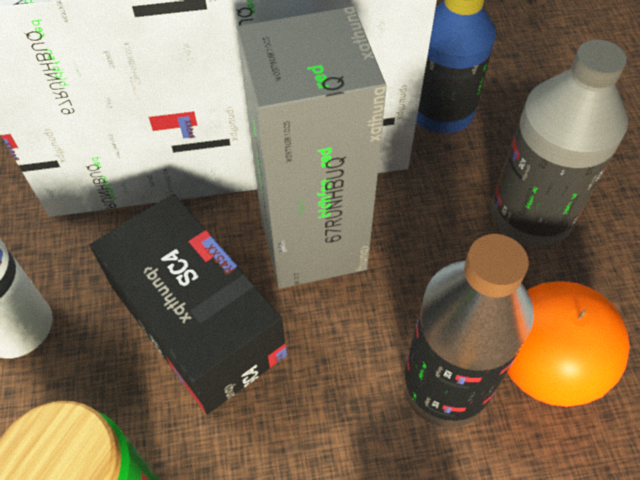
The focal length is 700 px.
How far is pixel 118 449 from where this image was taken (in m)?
0.36

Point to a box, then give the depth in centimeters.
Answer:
(192, 301), 46.5 centimeters

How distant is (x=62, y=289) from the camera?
543 mm

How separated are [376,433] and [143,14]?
314mm

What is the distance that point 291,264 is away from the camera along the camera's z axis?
516mm

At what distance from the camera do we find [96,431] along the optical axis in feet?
1.16

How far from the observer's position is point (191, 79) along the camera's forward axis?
18.81 inches

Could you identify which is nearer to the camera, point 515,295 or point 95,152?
point 515,295

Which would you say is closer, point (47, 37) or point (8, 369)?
point (47, 37)

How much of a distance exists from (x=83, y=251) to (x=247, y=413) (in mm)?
193

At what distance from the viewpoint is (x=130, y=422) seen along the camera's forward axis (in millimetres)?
487

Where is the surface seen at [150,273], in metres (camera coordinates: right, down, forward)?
(-0.116, 0.023, 0.476)

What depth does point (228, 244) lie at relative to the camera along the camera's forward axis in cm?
56.5

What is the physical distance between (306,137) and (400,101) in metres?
0.15

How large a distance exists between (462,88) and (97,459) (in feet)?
1.32

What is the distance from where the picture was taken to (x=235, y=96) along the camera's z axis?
498 mm

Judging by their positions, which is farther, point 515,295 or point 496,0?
point 496,0

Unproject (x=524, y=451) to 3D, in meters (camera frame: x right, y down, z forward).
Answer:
(0.139, 0.144, 0.475)
